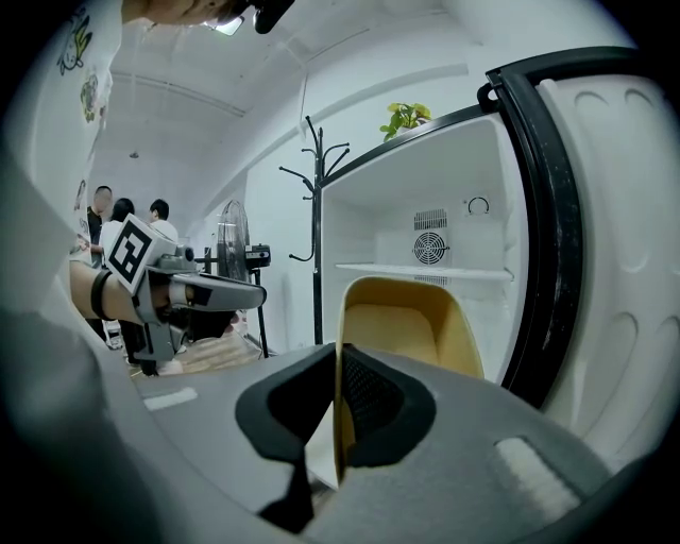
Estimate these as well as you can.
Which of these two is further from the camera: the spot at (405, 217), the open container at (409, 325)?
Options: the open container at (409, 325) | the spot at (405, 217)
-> the spot at (405, 217)
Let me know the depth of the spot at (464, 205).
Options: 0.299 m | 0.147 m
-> 0.299 m
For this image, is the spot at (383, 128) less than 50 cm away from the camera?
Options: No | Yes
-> Yes
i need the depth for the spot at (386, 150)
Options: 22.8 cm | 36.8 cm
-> 22.8 cm
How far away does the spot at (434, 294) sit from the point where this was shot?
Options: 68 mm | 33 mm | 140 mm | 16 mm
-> 140 mm
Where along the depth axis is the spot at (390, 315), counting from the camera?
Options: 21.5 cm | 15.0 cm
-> 15.0 cm
